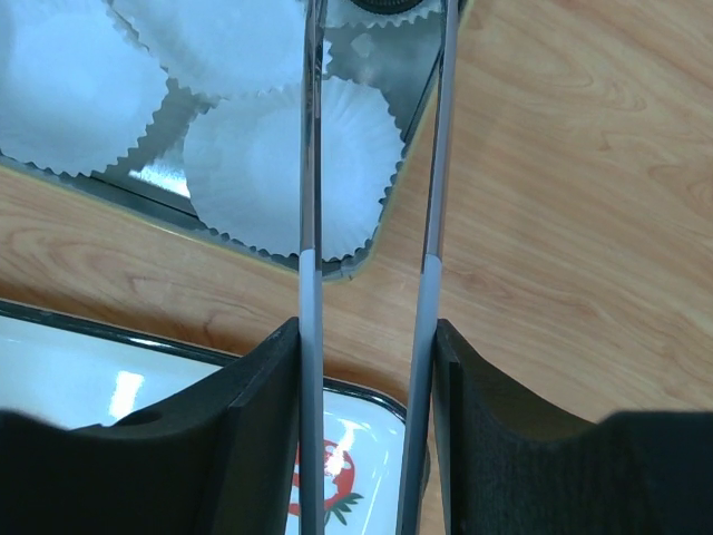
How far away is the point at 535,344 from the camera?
0.252m

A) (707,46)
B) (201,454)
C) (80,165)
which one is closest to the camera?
(201,454)

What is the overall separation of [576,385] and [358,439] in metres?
0.124

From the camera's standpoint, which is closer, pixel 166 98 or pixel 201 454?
pixel 201 454

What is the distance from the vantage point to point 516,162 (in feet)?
0.768

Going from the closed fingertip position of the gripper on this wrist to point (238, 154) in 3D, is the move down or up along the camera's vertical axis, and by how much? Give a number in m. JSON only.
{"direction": "up", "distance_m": 0.067}

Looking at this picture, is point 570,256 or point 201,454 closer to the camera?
point 201,454

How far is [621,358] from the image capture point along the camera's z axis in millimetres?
256

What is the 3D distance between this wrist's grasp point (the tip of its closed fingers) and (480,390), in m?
0.067

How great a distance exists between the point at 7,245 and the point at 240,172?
11.6 cm

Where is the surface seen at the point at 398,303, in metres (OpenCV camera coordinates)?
(0.022, 0.018, 0.244)

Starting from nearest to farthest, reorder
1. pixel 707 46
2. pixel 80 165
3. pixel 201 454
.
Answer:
pixel 201 454 < pixel 80 165 < pixel 707 46

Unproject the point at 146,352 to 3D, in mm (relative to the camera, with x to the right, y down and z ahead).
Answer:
(-99, 41, 235)

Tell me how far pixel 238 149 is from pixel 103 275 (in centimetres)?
9.3

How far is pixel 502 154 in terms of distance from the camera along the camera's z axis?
0.765 ft

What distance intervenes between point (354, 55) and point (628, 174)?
0.152 m

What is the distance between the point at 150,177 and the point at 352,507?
0.635 ft

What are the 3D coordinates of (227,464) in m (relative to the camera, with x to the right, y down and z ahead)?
(-0.017, 0.027, 0.066)

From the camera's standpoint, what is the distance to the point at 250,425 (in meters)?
0.077

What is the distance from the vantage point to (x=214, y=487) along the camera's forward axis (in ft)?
0.205

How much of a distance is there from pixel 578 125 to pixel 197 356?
0.216 m

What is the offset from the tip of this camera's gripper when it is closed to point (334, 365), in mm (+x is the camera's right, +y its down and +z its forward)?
(-15, 31, 98)

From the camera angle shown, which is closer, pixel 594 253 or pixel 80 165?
pixel 80 165

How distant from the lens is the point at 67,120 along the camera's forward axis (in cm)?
20.4

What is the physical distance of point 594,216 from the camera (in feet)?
0.791

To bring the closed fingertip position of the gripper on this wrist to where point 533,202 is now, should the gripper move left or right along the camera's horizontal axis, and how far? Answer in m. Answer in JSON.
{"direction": "right", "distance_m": 0.086}

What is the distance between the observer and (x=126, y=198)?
0.649 ft
